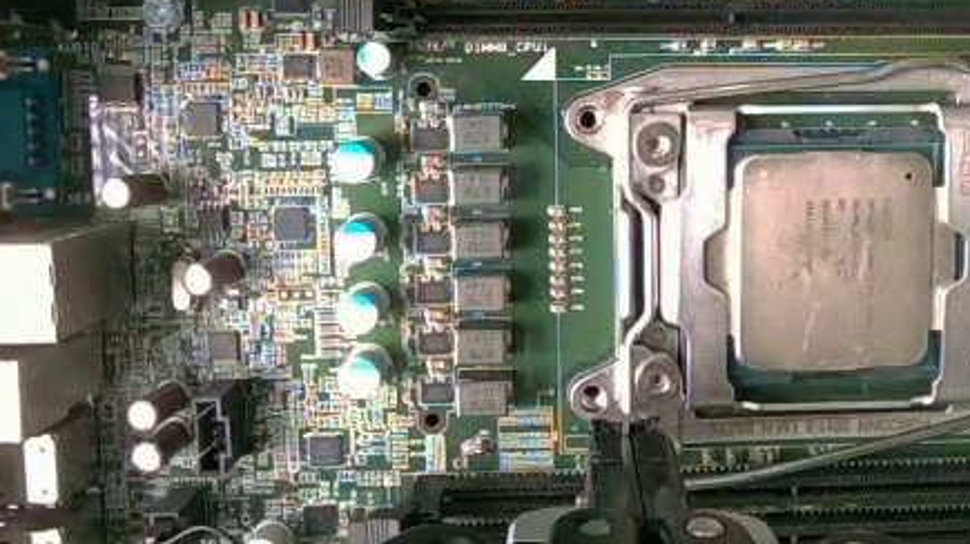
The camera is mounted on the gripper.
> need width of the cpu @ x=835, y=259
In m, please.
~0.040 m
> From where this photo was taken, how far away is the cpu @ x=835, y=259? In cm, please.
~17.2 cm
